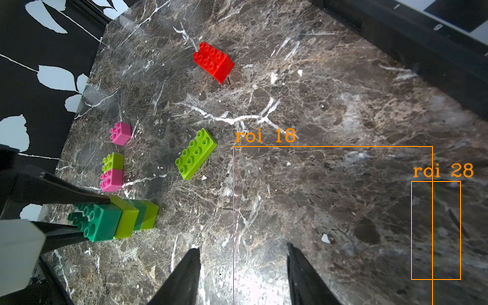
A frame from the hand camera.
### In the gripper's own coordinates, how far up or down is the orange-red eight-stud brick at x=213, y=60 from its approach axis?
9 cm up

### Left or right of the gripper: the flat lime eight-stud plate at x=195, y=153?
left

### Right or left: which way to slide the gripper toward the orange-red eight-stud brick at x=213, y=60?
left

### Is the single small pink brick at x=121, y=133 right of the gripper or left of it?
left

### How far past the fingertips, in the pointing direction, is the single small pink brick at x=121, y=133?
25 cm

